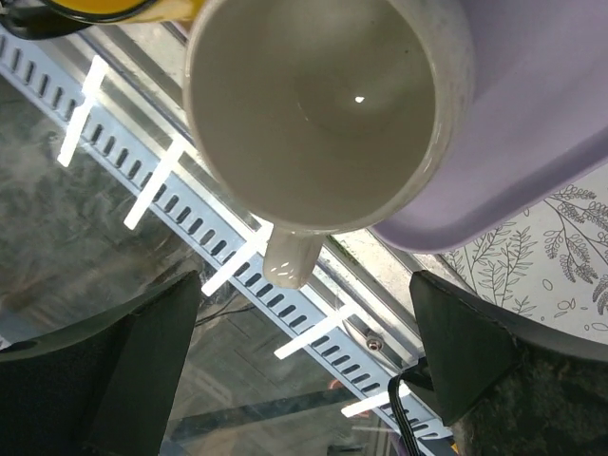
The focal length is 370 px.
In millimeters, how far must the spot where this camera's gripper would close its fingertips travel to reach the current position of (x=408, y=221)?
82

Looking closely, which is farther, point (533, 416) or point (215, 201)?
point (215, 201)

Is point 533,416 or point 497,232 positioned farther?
point 497,232

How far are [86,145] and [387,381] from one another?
0.883ft

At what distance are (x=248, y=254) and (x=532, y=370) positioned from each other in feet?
0.664

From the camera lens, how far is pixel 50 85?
0.772 ft

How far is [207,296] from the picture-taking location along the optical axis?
287mm

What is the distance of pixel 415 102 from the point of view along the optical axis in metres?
0.167

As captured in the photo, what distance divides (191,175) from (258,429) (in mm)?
258

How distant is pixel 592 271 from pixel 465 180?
0.273 ft

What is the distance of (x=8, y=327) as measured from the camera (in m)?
0.410

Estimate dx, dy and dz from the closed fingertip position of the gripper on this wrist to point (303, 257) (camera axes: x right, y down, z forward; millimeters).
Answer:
(-1, -9, -3)

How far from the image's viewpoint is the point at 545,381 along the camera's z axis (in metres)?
0.065

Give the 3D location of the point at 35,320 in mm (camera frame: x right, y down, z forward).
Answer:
(-284, 92, 384)

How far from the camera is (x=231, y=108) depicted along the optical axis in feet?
0.430

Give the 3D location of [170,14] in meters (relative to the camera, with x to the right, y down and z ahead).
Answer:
(-0.047, -0.075, 0.127)

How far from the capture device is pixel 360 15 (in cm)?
15.7

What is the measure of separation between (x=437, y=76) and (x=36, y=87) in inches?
10.34

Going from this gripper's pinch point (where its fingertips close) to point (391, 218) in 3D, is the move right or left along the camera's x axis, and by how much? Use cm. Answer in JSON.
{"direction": "right", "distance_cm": 4.8}

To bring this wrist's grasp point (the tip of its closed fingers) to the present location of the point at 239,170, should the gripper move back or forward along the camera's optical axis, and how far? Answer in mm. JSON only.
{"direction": "back", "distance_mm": 19}

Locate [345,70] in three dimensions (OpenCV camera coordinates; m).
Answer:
(0.017, -0.074, 0.170)

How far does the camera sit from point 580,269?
0.191 m

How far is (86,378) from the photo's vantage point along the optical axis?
0.073 meters

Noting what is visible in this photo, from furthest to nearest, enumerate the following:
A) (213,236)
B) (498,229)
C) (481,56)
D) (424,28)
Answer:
(213,236), (498,229), (481,56), (424,28)

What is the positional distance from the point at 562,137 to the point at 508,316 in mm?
112

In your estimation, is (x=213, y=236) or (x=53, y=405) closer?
(x=53, y=405)

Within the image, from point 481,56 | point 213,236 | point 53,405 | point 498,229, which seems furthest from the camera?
point 213,236
